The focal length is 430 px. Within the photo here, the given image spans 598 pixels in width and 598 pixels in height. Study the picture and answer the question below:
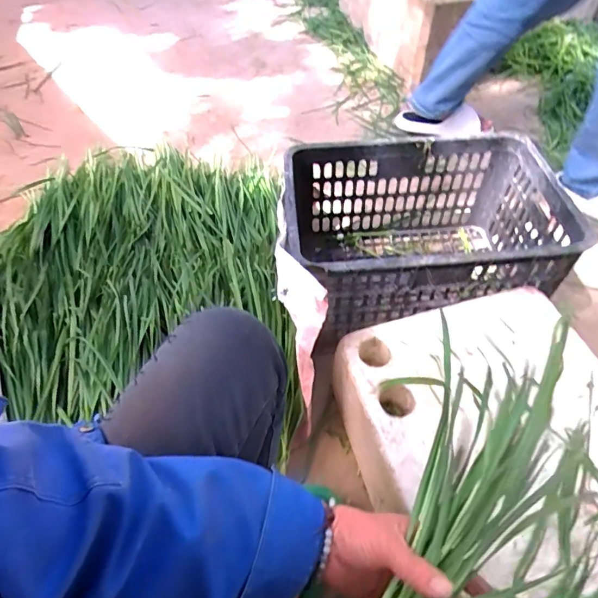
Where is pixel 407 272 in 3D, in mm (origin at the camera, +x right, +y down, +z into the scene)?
(173, -42, 685)

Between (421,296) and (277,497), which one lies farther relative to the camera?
(421,296)

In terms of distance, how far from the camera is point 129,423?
405 mm

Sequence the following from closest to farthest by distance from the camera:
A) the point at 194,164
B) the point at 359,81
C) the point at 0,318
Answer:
1. the point at 0,318
2. the point at 194,164
3. the point at 359,81

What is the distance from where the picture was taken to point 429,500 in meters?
0.385

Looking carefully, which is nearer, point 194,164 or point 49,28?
point 194,164

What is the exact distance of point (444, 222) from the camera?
1.038 meters

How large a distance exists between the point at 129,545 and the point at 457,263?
565mm

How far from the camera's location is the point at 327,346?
0.832 metres

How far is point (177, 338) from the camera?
43.5 cm

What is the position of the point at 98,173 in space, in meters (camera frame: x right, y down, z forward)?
(-0.420, -0.263, 0.900)

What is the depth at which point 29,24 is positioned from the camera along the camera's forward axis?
1598mm

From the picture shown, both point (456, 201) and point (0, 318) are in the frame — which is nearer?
point (0, 318)

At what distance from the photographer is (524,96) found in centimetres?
142.5

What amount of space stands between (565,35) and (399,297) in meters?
1.362

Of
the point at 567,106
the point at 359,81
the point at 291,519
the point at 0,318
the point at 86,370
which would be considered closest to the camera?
the point at 291,519

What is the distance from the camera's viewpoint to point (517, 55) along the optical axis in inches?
58.09

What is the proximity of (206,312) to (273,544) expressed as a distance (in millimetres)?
220

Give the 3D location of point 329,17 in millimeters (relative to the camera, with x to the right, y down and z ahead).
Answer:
(133, -1242, 1870)

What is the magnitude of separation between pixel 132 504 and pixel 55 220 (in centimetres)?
72.4

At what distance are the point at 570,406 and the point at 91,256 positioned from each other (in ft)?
2.756

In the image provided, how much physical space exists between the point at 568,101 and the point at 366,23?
32.31 inches

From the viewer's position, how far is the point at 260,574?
33.5 centimetres
